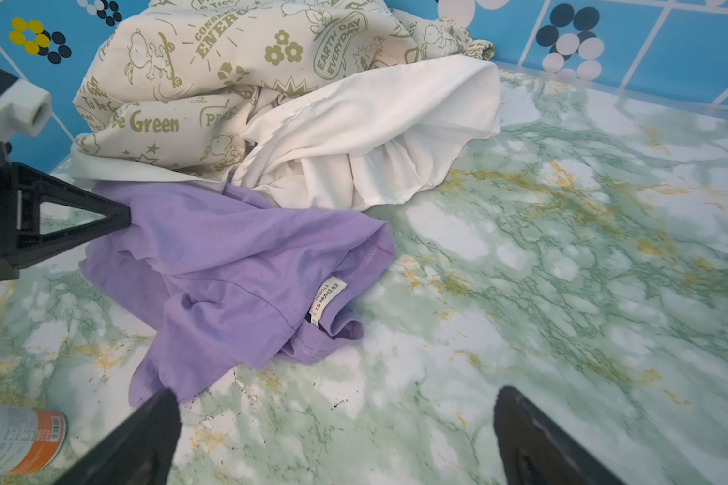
1. Which image direction, left or right, takes a centred tool away from the lavender cloth at (217, 267)? Format: JSON
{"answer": "right"}
2. Which way should the lavender cloth at (217, 267) slide to reach the farther side edge of the photo, left or right? Format: JSON
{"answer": "right"}
